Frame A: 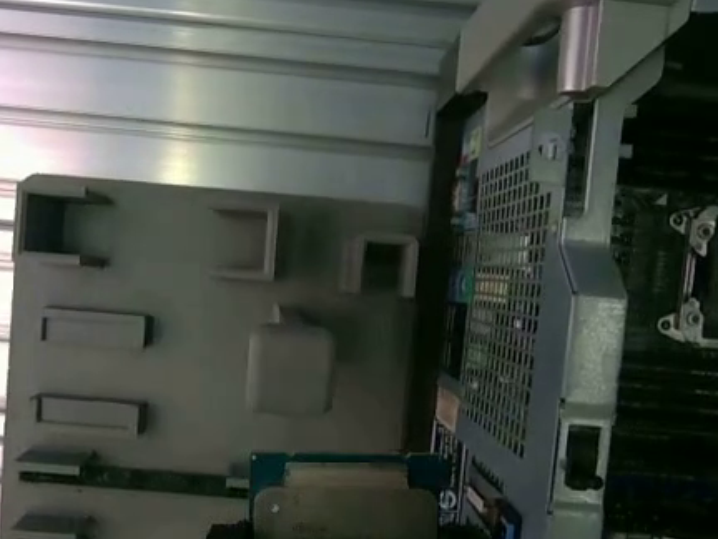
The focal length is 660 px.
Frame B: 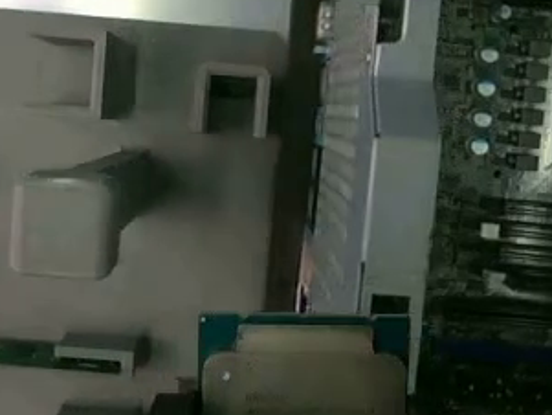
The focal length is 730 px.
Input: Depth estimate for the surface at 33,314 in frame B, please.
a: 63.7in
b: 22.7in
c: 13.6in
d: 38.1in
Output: c
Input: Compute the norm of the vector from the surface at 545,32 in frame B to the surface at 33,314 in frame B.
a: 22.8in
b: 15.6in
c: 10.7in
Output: c
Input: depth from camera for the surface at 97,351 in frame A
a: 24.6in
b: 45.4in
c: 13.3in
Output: c
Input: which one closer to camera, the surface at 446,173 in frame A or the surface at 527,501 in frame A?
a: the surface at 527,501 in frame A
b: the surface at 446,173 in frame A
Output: a
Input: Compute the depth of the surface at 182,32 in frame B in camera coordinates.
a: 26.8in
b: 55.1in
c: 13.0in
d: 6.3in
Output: c
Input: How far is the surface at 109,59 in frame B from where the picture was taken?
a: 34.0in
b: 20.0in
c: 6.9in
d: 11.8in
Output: d
